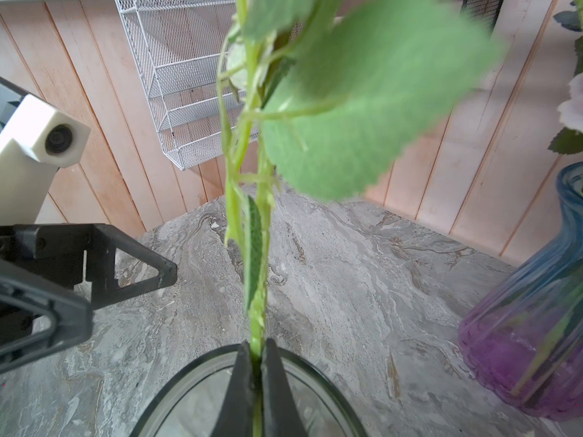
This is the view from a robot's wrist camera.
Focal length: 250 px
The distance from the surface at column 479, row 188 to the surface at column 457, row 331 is twenty-five centimetres.
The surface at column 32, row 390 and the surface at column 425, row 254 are sixty-three centimetres apart.
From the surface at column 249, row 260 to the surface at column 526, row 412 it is thirty-seven centimetres.
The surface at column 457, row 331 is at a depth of thirty-six centimetres.
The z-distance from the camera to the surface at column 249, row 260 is eight centimetres.
